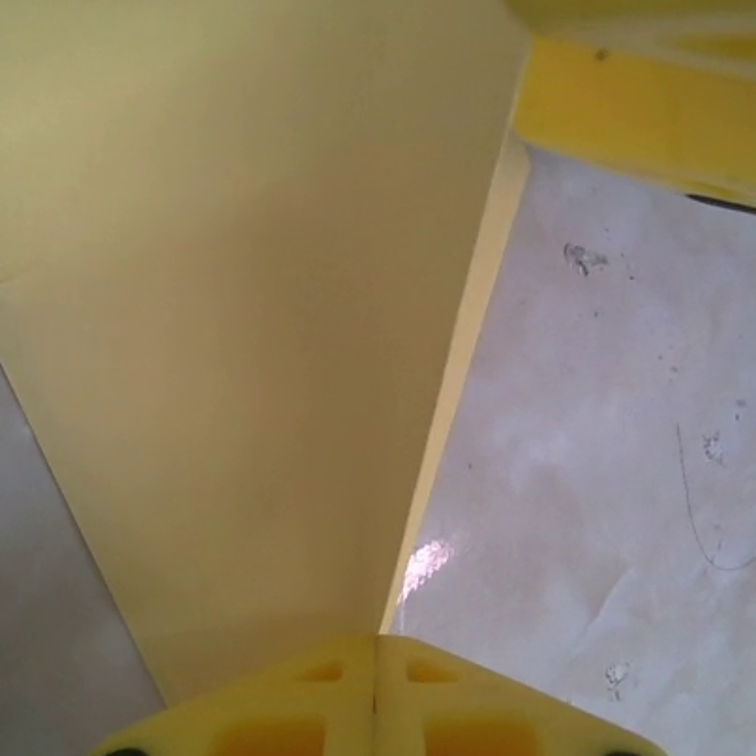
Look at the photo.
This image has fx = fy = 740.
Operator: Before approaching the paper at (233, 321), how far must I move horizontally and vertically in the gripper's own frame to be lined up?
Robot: Move the gripper 21 mm to the left and 36 mm up.
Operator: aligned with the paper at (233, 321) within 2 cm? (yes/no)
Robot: no
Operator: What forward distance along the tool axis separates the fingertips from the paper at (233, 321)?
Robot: That'd be 30 mm.
